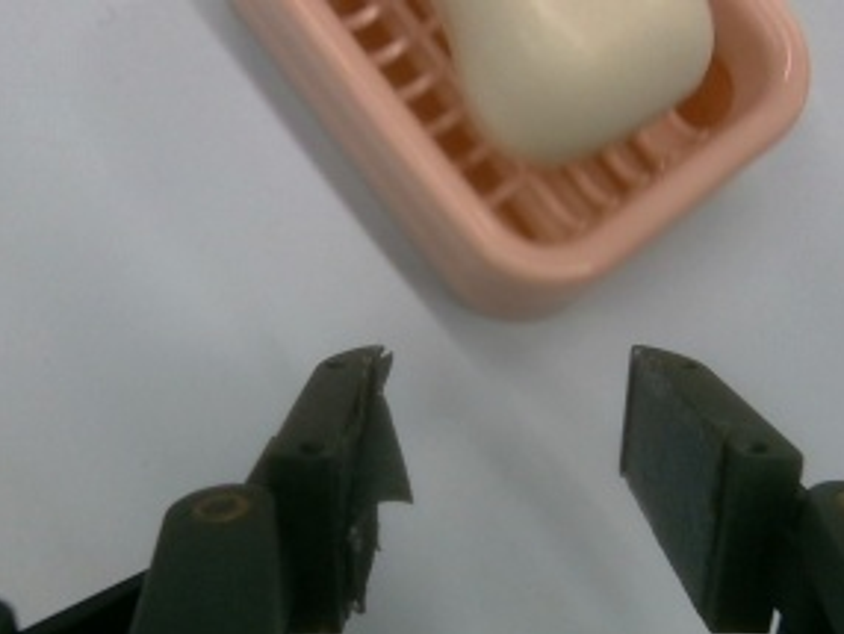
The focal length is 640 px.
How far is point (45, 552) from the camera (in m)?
0.135
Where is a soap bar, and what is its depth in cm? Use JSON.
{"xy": [576, 66], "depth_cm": 10.9}
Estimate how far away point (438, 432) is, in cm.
14.5
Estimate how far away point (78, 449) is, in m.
0.137
